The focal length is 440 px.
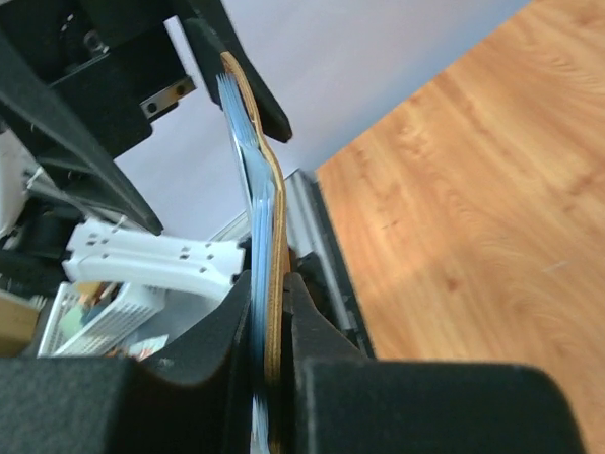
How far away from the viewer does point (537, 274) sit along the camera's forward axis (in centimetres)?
44.0

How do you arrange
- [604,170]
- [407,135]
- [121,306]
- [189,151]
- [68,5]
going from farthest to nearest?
[121,306], [189,151], [407,135], [604,170], [68,5]

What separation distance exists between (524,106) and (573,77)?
2.34 inches

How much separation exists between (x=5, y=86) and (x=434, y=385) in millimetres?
201

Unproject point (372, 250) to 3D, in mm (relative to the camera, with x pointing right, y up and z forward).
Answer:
(94, -32, 599)

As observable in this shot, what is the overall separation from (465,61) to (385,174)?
0.216m

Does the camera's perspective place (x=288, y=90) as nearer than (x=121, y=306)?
Yes

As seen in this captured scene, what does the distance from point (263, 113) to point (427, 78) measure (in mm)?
610

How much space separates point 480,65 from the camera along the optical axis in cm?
64.5

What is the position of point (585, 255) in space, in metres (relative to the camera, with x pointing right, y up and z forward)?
(0.270, -0.027, 0.421)

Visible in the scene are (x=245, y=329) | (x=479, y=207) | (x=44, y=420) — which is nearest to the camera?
(x=44, y=420)

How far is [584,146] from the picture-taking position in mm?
477

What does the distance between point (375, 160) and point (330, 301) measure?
0.778 ft

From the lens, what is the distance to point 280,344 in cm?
8.5

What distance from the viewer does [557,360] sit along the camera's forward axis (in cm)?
39.1

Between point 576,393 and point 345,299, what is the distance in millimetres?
281

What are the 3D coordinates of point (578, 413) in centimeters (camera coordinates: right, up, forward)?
(22.6, -15.3, 36.2)

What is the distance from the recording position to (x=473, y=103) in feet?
2.025

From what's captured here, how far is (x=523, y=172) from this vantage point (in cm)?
50.8

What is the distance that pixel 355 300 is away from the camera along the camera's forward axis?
0.578 meters

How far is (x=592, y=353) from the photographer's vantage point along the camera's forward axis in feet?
1.235

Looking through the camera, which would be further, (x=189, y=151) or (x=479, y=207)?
(x=189, y=151)

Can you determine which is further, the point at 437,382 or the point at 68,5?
the point at 68,5
